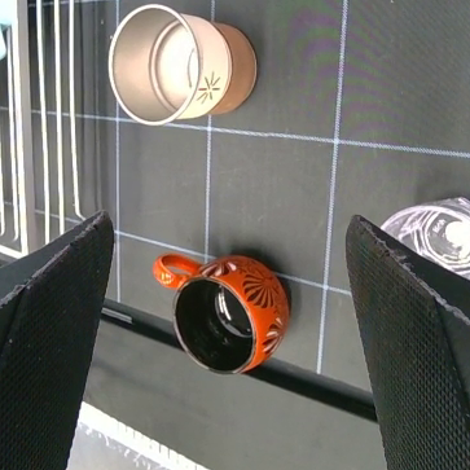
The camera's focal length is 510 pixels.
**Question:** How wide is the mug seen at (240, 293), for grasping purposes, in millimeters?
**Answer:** 86 mm

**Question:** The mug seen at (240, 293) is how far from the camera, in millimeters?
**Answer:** 347 mm

